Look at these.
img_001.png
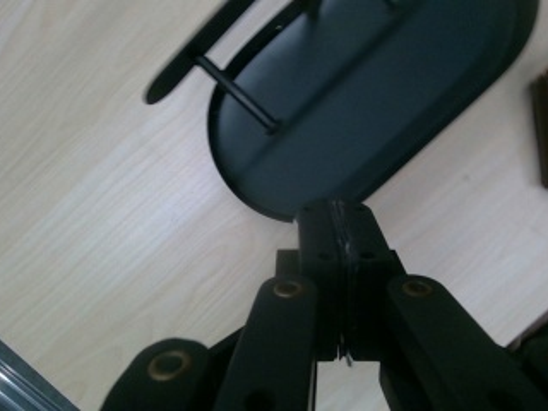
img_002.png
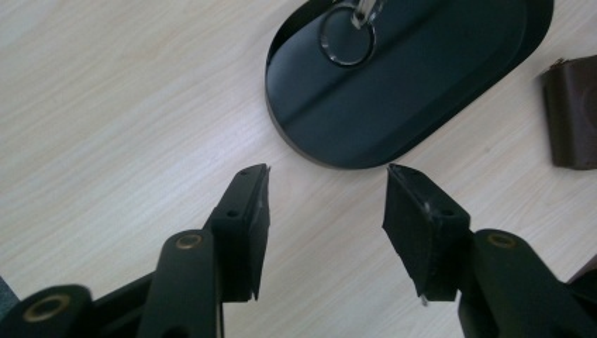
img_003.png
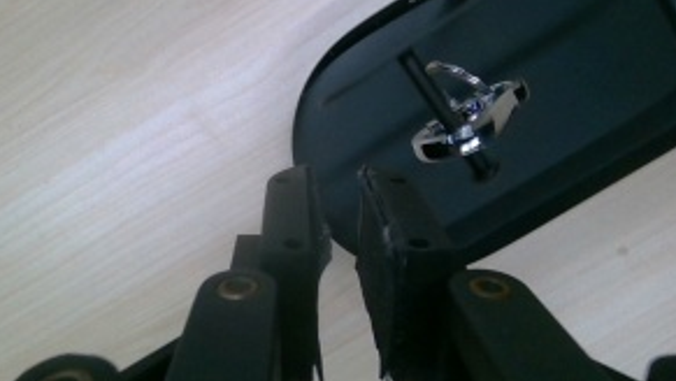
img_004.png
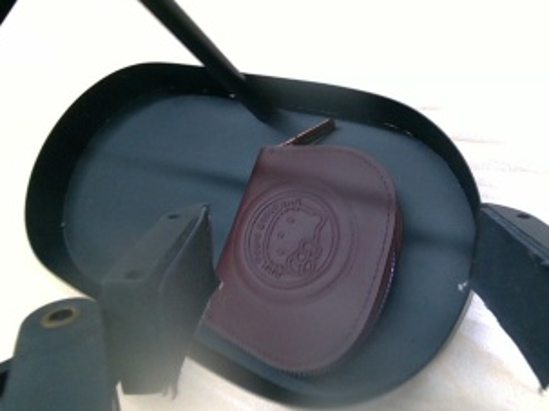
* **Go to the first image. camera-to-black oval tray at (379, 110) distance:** 12.3 inches
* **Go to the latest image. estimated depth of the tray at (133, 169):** 11.4 inches
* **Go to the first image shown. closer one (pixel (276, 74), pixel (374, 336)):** Pixel (374, 336)
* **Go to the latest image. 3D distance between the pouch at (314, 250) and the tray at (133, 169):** 6.6 inches
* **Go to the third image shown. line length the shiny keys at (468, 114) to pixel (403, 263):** 10.1 inches
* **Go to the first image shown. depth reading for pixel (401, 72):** 12.1 inches
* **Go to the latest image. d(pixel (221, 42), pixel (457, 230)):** 8.7 inches
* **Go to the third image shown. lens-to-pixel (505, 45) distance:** 12.4 inches
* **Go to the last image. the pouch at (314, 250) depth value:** 7.1 inches
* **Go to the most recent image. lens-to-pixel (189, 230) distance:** 3.5 inches
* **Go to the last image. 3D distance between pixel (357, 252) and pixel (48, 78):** 13.8 inches
